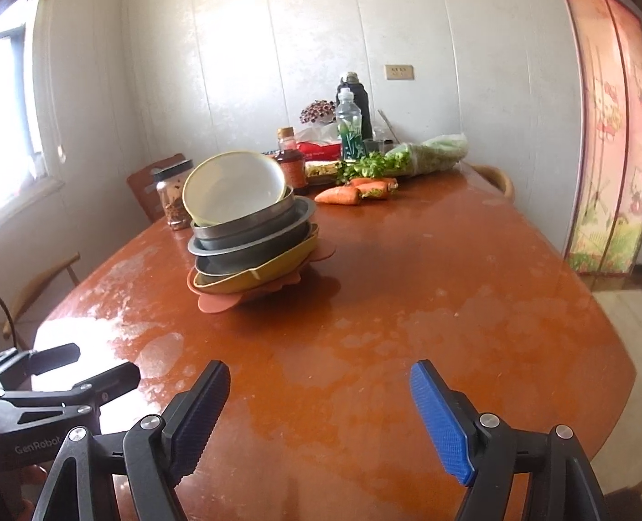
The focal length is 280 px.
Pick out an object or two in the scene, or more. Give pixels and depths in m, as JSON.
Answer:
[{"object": "bowl", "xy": [237, 189], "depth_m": 0.311}]

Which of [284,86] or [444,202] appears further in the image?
[284,86]

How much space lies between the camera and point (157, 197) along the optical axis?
1.168 m

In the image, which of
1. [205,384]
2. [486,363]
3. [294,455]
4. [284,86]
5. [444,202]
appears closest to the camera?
[205,384]

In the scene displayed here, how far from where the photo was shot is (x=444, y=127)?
43.09 inches

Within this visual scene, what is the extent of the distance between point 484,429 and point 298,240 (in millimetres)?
229

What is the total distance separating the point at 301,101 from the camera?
1.145m

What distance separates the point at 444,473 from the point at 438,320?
0.133 meters

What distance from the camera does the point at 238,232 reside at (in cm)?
25.0

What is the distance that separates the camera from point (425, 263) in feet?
0.998

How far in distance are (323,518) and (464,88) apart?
142.5 centimetres

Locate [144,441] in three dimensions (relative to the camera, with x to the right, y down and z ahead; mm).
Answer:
(-52, 50, 56)

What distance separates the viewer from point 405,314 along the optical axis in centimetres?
23.7

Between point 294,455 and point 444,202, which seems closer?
point 294,455

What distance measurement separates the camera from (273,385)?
191 millimetres

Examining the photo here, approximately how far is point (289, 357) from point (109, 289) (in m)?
0.373

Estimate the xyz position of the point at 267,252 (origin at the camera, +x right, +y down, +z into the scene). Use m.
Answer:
(-0.048, -0.008, 0.250)

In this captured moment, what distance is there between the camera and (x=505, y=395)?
0.482 feet
